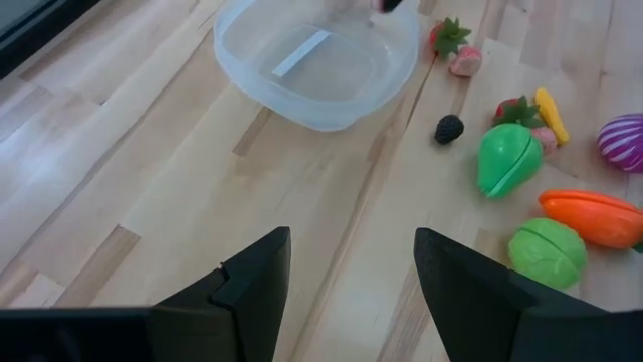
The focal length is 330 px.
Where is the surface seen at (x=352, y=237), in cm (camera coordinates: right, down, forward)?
(2.2, 4.2, 25.9)

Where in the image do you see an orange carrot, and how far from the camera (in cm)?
[593,215], 24.9 cm

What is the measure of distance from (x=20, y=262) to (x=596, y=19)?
63.9cm

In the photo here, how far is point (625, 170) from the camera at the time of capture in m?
0.30

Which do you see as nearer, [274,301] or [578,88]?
[274,301]

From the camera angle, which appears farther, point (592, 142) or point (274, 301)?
point (592, 142)

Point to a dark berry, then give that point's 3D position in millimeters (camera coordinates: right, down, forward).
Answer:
[449, 128], at (112, -50, 290)

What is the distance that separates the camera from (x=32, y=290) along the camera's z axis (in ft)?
0.74

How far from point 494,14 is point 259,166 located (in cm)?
34.2

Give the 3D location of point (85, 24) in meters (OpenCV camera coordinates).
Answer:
(-0.248, -0.166, 0.334)

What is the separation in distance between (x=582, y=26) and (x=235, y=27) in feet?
1.35

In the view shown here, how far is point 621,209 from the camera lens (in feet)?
0.81

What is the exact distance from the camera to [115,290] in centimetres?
23.0

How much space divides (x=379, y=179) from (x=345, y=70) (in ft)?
0.40

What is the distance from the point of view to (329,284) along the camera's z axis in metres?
0.24

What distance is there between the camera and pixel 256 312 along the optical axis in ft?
0.23

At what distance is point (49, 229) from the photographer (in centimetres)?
24.5

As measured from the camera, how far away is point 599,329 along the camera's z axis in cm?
4.3
